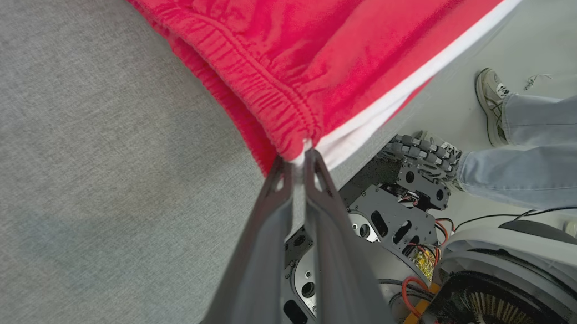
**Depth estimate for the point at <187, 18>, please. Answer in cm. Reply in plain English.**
The estimated depth of the point at <187, 18> from the camera is 14.0 centimetres.

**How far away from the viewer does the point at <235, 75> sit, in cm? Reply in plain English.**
The camera sees the point at <235, 75> at a depth of 13.0 centimetres.

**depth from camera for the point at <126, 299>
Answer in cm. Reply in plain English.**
The estimated depth of the point at <126, 299> from the camera is 18.2 centimetres.

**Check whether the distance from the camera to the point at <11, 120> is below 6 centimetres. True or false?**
false

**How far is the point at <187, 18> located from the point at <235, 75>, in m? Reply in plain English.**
The 3D distance between the point at <187, 18> and the point at <235, 75> comes to 0.047 metres.

